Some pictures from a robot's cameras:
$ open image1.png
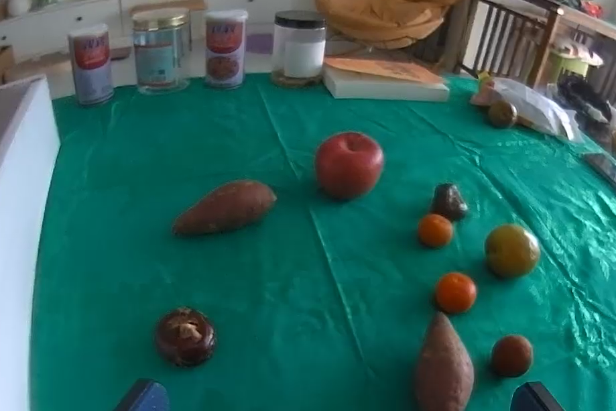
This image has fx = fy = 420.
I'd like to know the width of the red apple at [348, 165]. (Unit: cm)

6.6cm

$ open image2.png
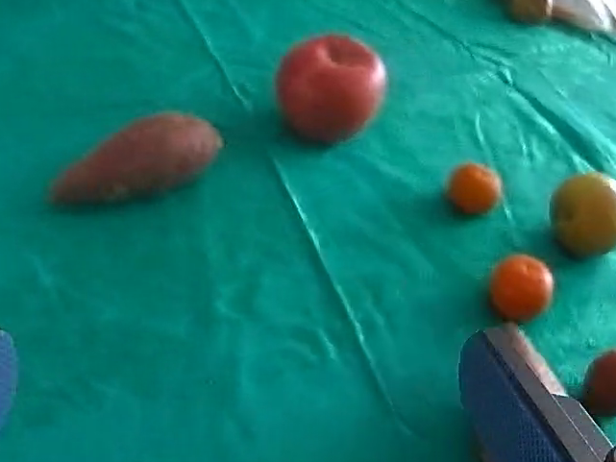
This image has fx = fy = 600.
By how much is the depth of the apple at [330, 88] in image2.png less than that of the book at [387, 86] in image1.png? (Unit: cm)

27.3cm

